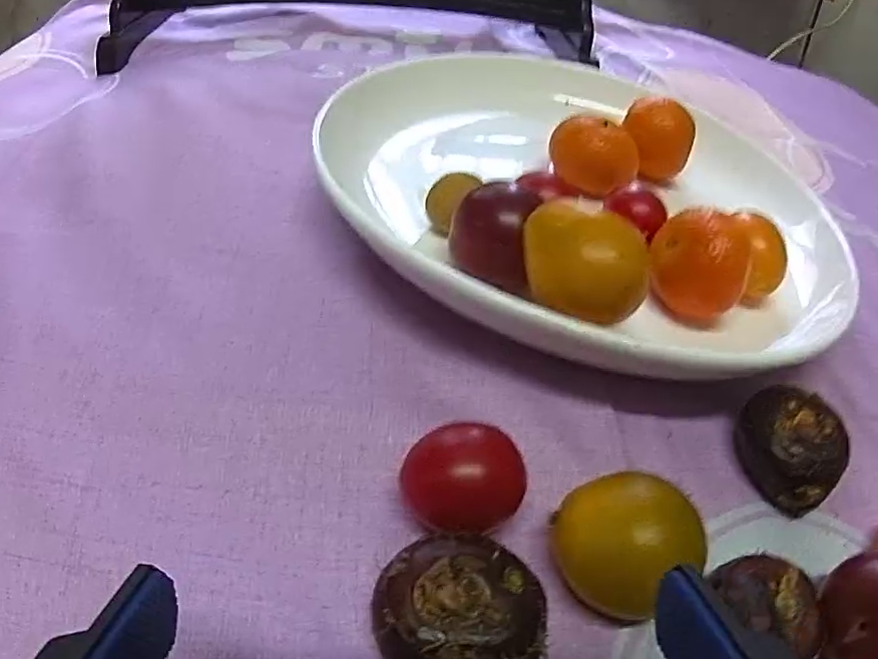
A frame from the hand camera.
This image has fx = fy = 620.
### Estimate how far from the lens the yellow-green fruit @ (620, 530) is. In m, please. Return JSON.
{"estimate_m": 0.142}

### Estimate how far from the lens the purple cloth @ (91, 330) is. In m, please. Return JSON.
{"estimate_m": 0.196}

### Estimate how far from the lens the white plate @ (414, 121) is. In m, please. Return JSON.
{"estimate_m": 0.295}

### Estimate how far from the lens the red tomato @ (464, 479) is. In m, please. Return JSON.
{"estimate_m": 0.153}

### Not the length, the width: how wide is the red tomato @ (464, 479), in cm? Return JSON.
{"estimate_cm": 3.3}

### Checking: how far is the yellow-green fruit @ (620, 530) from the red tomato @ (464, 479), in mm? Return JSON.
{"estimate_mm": 41}

